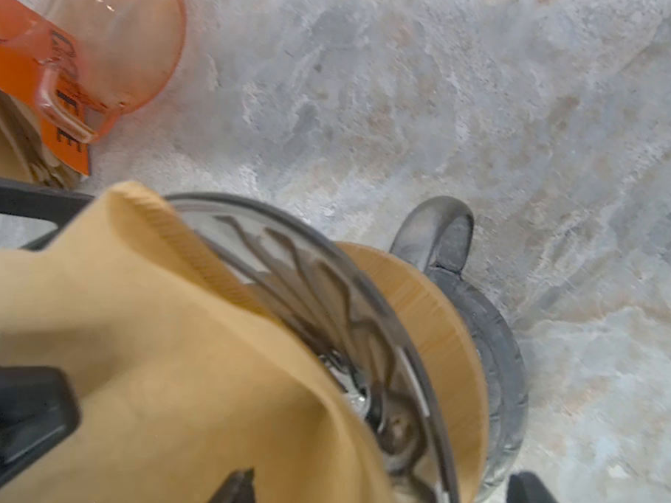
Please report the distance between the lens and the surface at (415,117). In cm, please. About 27 centimeters.
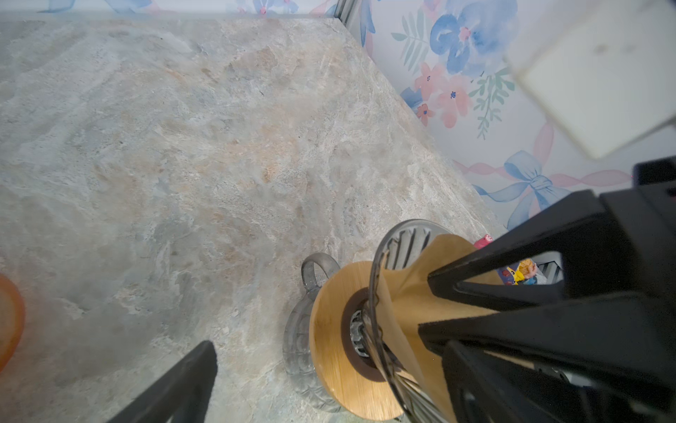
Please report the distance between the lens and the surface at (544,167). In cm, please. About 45 centimeters.
